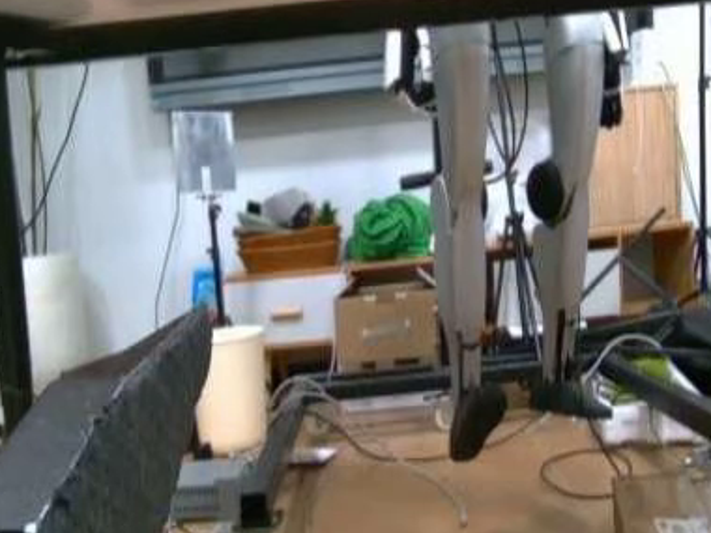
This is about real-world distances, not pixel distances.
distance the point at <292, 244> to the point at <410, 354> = 55 cm
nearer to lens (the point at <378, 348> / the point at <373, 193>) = the point at <378, 348>
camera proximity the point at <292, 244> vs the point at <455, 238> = the point at <455, 238>
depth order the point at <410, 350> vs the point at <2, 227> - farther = the point at <410, 350>
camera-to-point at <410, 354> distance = 206 cm
